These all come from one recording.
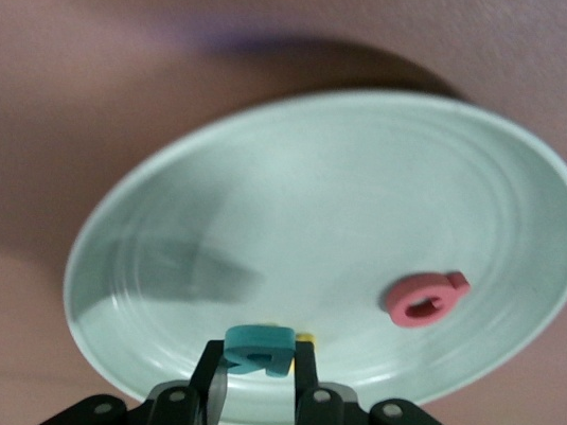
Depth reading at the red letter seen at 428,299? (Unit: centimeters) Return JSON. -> {"estimate_cm": 19.8}
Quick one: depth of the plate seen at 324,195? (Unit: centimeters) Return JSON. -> {"estimate_cm": 15.2}
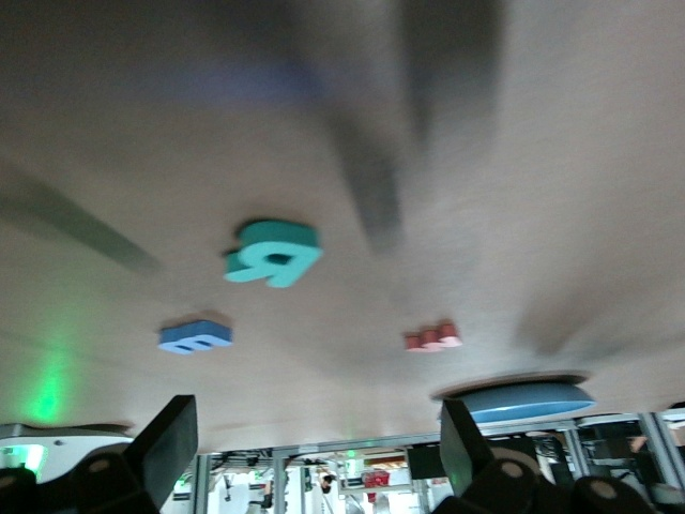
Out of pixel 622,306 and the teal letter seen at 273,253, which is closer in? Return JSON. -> {"estimate": "teal letter seen at 273,253"}
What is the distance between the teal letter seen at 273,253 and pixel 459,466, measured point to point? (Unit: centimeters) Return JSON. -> {"estimate_cm": 8.8}
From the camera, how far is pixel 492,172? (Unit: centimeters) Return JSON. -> {"estimate_cm": 12.1}
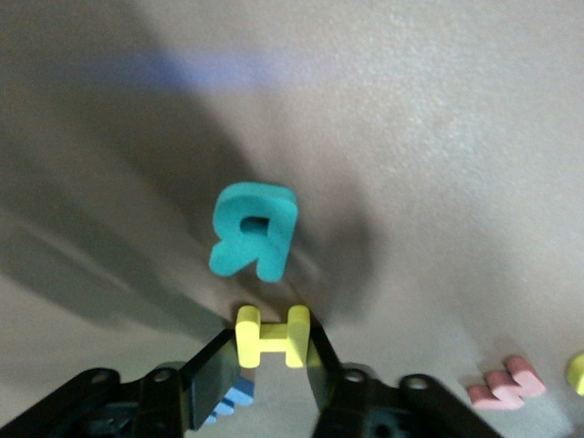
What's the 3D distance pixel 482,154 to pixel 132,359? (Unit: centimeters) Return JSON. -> {"estimate_cm": 16.6}
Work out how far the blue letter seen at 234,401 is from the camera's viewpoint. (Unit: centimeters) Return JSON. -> {"estimate_cm": 17.1}
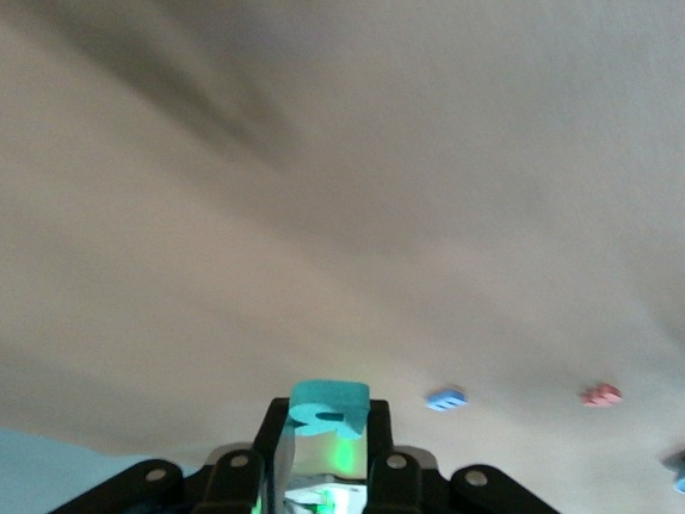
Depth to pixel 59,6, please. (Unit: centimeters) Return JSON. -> {"estimate_cm": 16.9}
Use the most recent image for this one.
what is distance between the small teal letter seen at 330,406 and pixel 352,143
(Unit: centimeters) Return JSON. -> {"estimate_cm": 12.1}
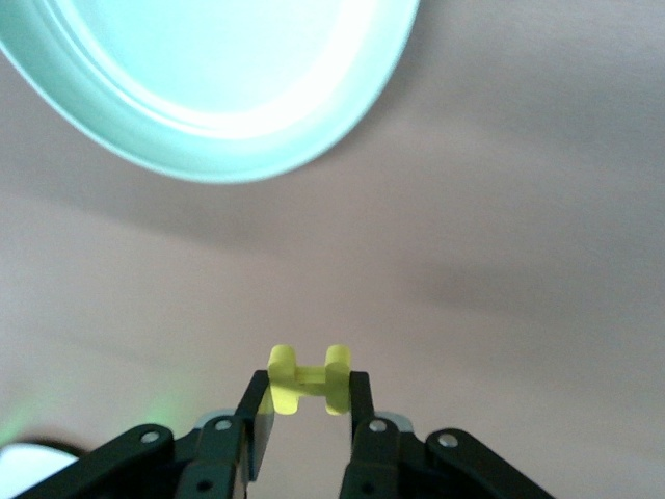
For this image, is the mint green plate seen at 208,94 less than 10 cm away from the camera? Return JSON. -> {"estimate": false}
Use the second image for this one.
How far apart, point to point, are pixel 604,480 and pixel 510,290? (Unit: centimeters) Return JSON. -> {"estimate_cm": 12.0}
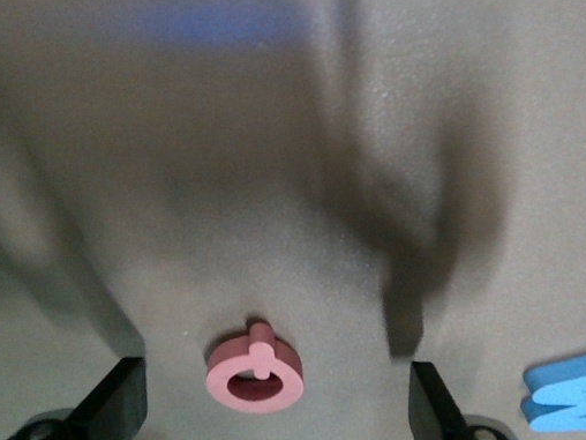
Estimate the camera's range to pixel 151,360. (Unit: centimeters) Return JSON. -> {"estimate_cm": 15.6}
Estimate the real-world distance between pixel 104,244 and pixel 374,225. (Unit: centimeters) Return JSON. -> {"estimate_cm": 7.5}
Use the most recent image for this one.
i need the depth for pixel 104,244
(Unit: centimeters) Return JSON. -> {"estimate_cm": 12.6}
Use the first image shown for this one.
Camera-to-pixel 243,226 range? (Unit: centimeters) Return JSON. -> {"estimate_cm": 15.8}
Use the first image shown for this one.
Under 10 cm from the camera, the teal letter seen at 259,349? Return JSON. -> {"estimate": false}
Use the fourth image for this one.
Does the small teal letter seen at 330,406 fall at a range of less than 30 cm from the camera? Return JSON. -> {"estimate": true}
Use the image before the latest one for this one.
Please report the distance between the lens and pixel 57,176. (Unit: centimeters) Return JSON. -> {"estimate_cm": 25.8}
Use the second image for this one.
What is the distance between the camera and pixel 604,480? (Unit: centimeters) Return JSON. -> {"estimate_cm": 9.7}
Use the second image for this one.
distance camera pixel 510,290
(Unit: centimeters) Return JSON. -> {"estimate_cm": 20.9}
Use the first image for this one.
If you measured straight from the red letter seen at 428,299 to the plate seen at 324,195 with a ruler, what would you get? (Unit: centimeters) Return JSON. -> {"estimate_cm": 8.6}
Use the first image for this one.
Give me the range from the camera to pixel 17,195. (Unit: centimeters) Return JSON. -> {"estimate_cm": 14.8}
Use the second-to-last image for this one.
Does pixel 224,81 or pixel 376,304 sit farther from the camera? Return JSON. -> {"estimate": "pixel 376,304"}
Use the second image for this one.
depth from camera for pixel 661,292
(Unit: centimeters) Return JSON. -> {"estimate_cm": 23.2}
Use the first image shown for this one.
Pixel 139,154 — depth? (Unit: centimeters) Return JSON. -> {"estimate_cm": 14.1}
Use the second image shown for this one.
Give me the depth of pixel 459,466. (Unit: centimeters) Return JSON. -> {"estimate_cm": 12.6}
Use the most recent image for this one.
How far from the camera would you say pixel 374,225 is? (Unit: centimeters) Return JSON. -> {"estimate_cm": 12.1}
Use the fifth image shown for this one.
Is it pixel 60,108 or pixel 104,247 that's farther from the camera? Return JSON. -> {"estimate": "pixel 104,247"}
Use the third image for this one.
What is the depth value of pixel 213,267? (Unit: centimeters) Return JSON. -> {"estimate_cm": 12.1}
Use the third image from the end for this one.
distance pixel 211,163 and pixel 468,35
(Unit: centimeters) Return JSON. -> {"estimate_cm": 12.8}
